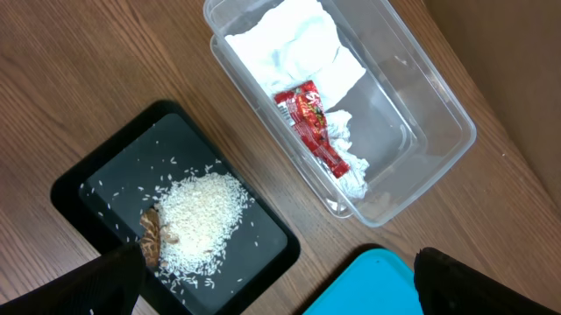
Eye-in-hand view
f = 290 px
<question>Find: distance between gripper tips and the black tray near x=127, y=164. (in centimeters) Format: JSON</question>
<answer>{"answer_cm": 34.8}</answer>
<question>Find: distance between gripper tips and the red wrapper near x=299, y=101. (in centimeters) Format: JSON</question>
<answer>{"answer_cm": 30.3}</answer>
